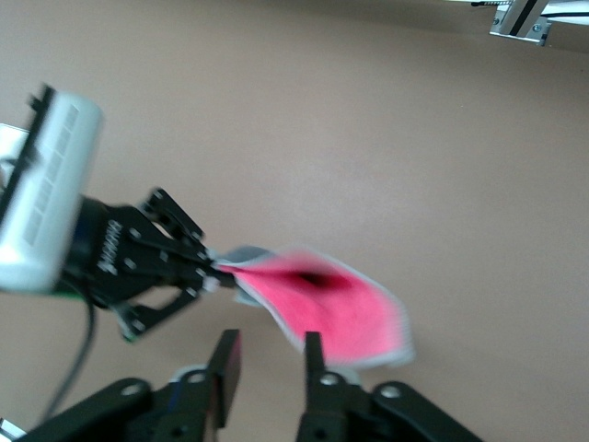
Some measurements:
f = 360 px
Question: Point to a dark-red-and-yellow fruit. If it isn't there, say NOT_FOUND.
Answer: NOT_FOUND

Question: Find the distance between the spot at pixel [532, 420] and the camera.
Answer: 47.0 cm from the camera.

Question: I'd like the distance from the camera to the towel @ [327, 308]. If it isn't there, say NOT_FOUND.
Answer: Somewhere near 26.4 cm.

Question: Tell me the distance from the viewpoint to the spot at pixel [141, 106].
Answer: 68.9 cm from the camera.

